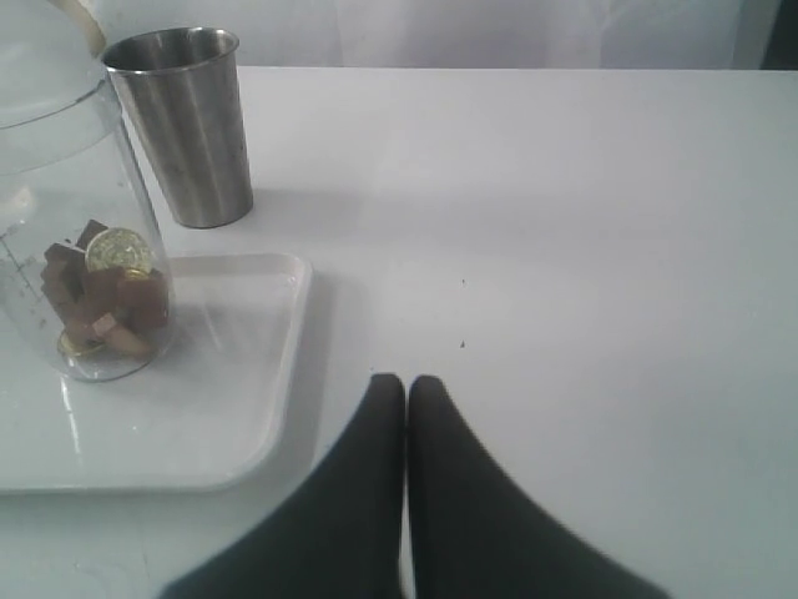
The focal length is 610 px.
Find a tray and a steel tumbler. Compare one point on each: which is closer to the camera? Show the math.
Tray: pixel (237, 411), depth ~ 32.4 cm
Steel tumbler: pixel (187, 124), depth ~ 41.5 cm
Compare the depths: 32.4 < 41.5
Closer: tray
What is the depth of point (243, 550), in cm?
6.4
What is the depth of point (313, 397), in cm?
32.9
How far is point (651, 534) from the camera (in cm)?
25.7
